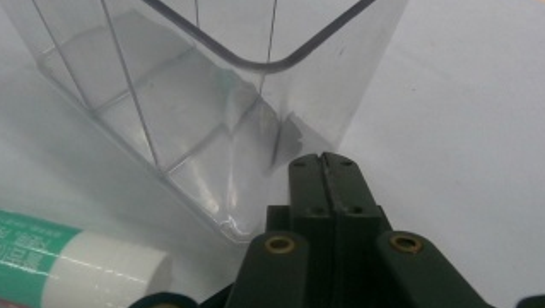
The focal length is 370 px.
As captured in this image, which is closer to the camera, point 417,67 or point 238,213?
point 238,213

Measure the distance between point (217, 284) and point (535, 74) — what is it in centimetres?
19.5

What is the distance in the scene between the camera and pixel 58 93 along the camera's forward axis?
0.517 ft

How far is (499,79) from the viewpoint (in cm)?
18.9

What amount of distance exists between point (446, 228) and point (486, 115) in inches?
2.68

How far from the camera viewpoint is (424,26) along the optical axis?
0.205 metres

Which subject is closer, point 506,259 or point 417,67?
point 506,259

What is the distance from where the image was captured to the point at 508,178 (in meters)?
0.157

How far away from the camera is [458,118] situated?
0.564 ft

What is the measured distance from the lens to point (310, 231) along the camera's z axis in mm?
77

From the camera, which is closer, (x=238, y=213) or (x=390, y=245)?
(x=390, y=245)

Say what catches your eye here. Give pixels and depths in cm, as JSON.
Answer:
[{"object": "glue stick", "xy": [35, 259], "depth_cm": 9.7}]

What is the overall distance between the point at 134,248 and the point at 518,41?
226mm

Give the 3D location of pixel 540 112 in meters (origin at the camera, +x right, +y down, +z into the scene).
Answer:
(0.134, -0.021, 0.179)

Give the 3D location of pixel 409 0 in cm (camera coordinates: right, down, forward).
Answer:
(7.9, -8.8, 21.3)

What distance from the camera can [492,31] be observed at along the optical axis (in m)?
0.210

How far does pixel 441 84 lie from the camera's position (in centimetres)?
18.3

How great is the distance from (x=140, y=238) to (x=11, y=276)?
3.9 cm
